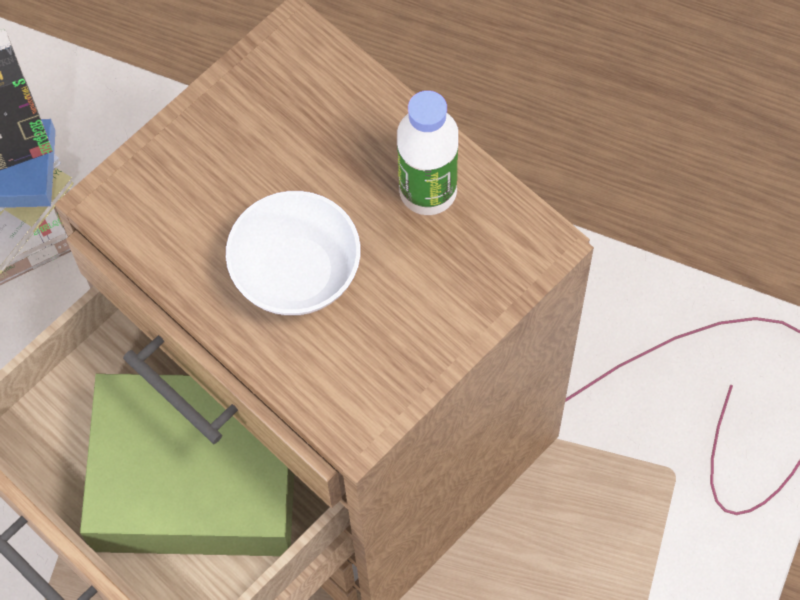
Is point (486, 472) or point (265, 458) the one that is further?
point (486, 472)

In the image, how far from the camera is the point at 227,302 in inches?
61.55

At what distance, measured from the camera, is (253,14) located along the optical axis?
306.2cm

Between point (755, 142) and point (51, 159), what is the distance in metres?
1.280

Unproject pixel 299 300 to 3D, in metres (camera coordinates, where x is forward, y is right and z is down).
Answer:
(1.558, -0.083, 0.000)

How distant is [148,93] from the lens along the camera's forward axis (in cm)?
220.1

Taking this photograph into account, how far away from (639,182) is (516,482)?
102.8cm

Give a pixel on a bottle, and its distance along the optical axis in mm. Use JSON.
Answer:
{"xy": [427, 155], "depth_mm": 1496}

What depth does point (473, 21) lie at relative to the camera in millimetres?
3049

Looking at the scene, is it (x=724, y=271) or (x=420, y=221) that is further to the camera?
(x=724, y=271)

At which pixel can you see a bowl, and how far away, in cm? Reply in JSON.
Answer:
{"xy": [293, 253], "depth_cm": 157.5}

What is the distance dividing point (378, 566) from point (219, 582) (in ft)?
0.582

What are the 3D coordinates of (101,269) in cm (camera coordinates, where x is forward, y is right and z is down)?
(159.6, -25.3, -2.6)

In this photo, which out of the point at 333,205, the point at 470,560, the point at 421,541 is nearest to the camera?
the point at 333,205

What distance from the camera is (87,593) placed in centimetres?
161.8

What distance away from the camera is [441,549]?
1.950 m

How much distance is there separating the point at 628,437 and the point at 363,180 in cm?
56.2

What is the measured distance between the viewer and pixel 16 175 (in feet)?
6.796

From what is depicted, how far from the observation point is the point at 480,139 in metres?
2.965
